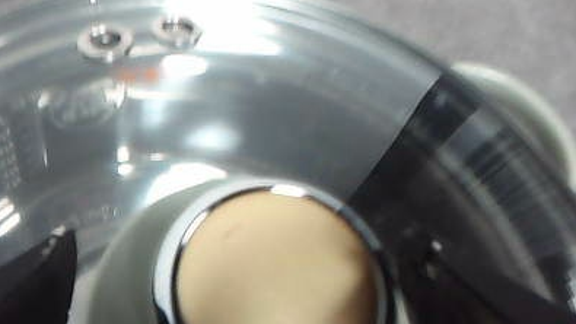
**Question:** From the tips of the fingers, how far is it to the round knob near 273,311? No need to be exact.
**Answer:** ~2 centimetres

